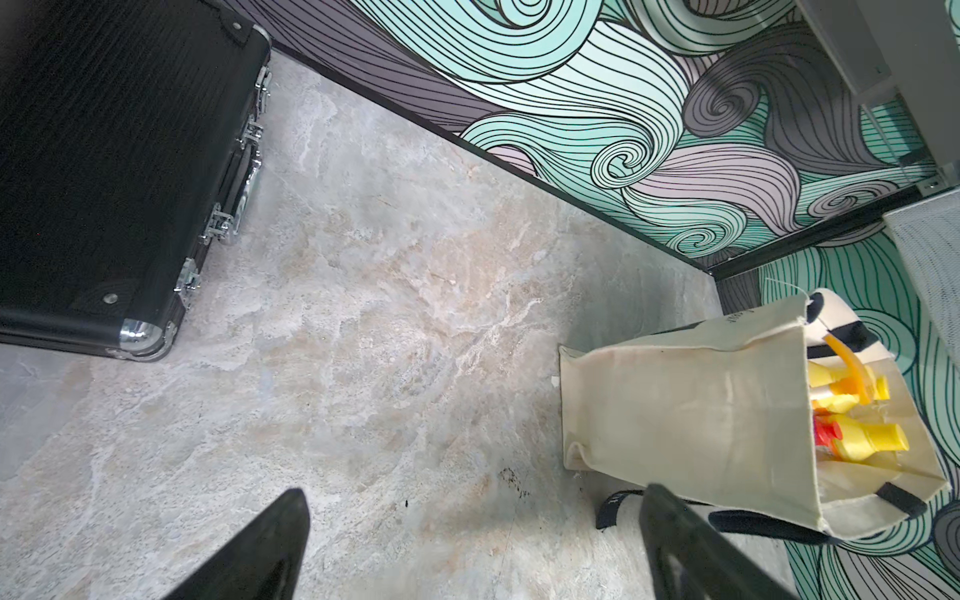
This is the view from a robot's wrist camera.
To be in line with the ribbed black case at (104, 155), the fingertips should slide 9.9 inches to the left.
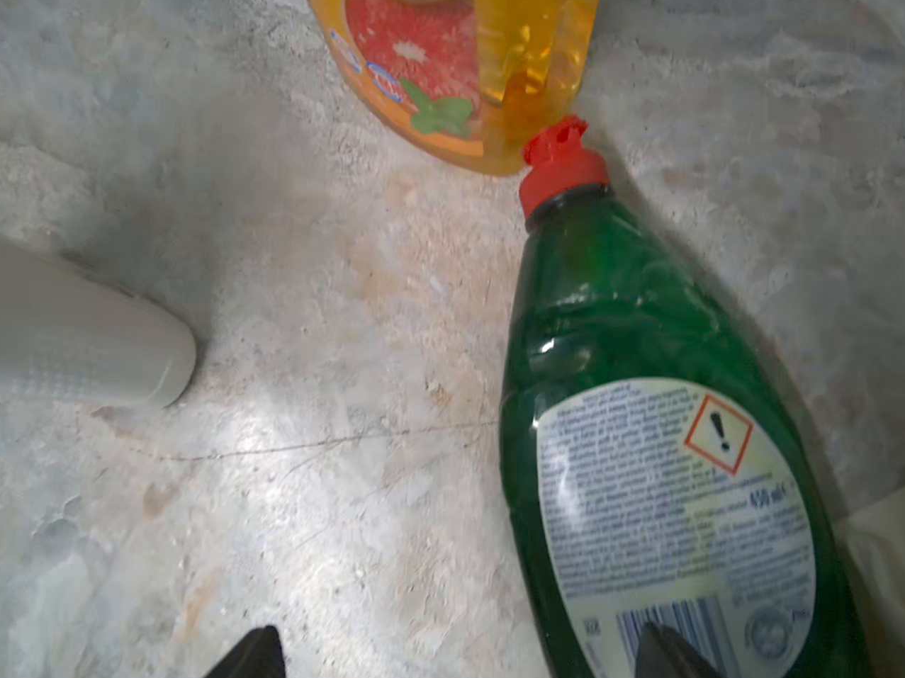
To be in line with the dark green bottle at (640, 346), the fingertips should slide 2.1 inches to the right.
